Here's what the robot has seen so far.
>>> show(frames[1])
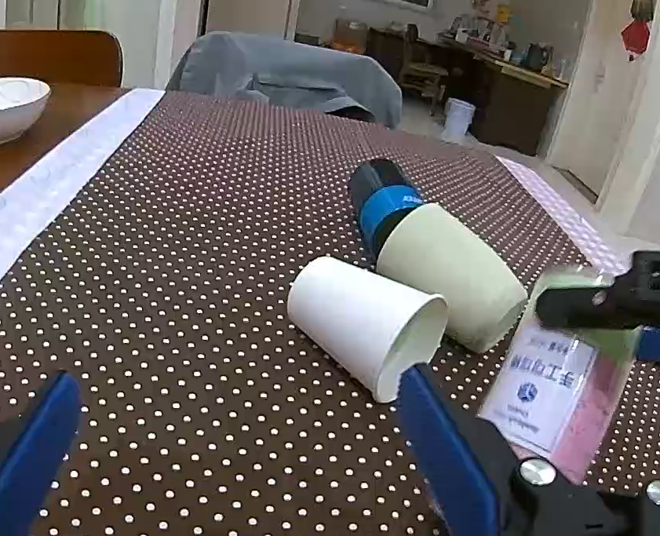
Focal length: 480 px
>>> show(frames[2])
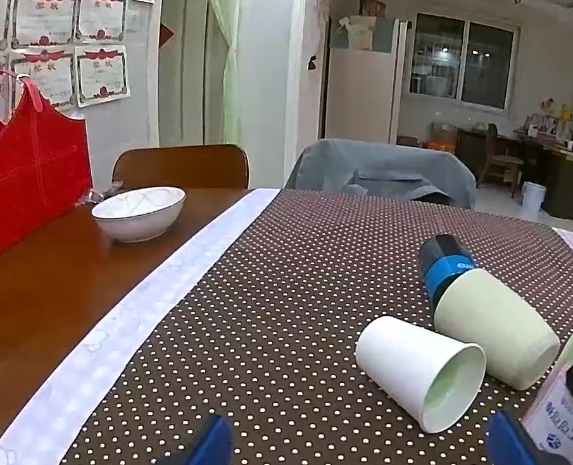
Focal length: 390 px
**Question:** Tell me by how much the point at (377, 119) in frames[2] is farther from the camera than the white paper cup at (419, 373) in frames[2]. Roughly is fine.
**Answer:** about 352 centimetres

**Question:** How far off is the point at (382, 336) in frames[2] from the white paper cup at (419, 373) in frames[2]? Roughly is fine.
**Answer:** about 5 centimetres

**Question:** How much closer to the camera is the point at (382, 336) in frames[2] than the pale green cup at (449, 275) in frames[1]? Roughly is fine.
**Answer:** 6 centimetres

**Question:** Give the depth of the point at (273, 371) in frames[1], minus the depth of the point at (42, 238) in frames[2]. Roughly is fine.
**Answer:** -37 centimetres

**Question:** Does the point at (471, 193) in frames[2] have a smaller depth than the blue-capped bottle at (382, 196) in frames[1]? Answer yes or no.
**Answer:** no

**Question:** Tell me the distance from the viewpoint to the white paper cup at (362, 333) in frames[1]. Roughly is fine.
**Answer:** about 28 centimetres

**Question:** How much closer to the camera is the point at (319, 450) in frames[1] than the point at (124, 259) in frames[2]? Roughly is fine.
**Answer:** 30 centimetres

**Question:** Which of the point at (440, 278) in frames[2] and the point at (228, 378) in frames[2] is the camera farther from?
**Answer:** the point at (440, 278) in frames[2]

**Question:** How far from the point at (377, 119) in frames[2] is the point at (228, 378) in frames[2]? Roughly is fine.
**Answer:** about 378 centimetres

